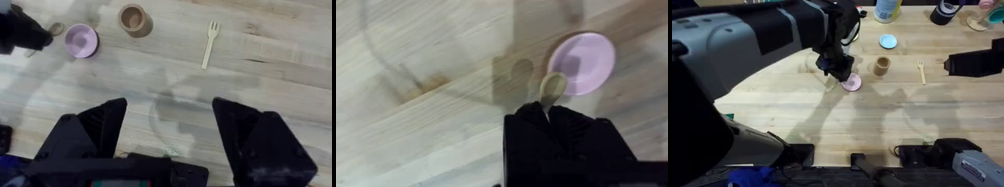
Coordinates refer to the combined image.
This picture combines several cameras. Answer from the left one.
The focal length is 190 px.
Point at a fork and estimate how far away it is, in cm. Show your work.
Location: (209, 44)
Opposite edges: (205, 69), (215, 21)
Size in pixels = sqrt((215 - 205)^2 + (69 - 21)^2) = 49 px
True size ≈ 11.4 cm
Depth = focal length * true size / size in pixels = 190 * 11.4 / 49 = 44.2 cm
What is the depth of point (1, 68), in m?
0.464
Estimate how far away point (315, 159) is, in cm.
45.5
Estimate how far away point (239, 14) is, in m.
0.443
